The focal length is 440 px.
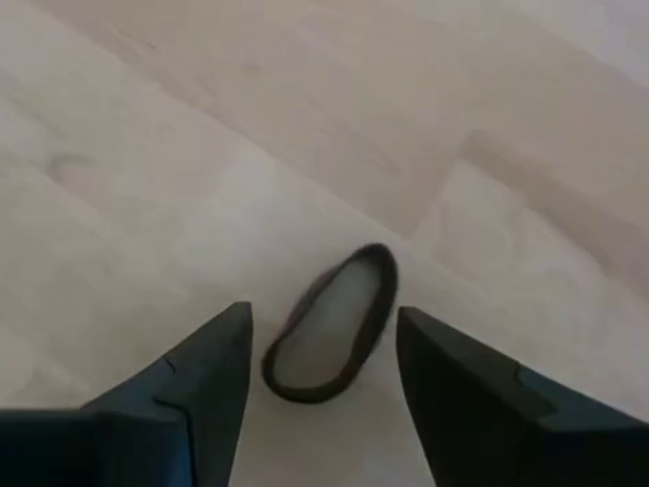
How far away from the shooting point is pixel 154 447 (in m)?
0.04

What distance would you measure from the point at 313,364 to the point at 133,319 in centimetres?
5.9

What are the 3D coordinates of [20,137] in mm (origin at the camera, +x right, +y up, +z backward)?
(-102, 36, -137)

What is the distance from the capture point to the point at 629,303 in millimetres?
156

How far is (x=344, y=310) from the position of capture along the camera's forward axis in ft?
0.47

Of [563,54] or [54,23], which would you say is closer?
[54,23]

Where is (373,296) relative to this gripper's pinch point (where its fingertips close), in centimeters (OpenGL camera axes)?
(1.5, 0.1, -3.5)

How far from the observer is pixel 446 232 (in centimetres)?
15.1

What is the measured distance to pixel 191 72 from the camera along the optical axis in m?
0.15

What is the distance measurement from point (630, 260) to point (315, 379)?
11.5 centimetres

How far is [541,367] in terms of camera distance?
149 mm

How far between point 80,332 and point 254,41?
0.12 metres

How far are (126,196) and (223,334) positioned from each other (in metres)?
0.08

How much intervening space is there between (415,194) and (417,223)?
0.01 m

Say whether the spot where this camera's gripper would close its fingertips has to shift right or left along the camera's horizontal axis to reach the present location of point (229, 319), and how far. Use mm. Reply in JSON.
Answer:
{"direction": "left", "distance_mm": 21}

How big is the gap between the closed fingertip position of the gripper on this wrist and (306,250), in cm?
3.9

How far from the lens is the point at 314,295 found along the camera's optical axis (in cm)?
14.2

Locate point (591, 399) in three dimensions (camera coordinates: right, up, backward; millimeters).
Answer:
(39, -23, -67)

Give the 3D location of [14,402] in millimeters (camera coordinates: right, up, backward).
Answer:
(-96, -49, -126)

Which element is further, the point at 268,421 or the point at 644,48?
the point at 644,48

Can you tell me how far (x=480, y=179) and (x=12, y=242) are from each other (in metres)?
0.16

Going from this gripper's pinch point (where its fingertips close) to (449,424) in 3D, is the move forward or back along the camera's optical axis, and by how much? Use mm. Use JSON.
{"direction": "back", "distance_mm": 29}

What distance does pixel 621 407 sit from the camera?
151 mm

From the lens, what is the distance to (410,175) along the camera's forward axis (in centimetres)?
15.3

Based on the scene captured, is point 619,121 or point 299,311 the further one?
point 619,121
